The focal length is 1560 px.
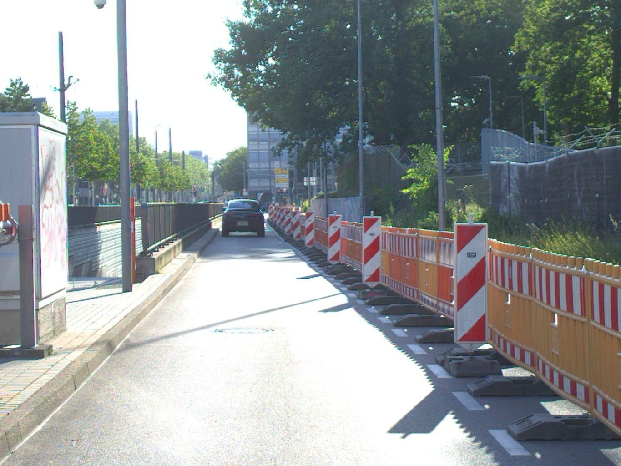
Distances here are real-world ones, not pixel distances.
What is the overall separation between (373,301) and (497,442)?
14191 millimetres

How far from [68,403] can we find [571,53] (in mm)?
60379

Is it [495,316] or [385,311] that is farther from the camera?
[385,311]

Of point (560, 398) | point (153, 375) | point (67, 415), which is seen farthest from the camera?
point (153, 375)

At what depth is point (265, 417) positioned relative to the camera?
11069 millimetres

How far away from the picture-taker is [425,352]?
51.6 ft

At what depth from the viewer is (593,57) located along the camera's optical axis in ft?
228

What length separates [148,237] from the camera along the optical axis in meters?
28.5

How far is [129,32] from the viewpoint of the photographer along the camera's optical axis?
77.3ft

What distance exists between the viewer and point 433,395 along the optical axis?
1245 cm

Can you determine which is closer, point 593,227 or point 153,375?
point 153,375

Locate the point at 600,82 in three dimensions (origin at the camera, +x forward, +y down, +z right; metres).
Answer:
(68.41, -6.55, 12.74)

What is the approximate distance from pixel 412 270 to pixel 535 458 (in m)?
13.6

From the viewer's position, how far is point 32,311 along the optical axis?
1426 centimetres

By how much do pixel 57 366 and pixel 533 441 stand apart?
4877 mm

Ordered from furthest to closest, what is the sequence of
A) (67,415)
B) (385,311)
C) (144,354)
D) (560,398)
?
(385,311), (144,354), (560,398), (67,415)

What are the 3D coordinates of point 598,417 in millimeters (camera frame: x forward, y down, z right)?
(10010, 1174, 1845)

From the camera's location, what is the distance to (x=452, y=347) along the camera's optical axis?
16217 mm

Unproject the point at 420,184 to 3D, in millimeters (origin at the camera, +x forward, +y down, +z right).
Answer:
(61632, -1878, 4360)

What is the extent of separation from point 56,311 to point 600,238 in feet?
50.4

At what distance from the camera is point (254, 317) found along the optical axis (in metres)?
20.6

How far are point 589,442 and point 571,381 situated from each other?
1172mm
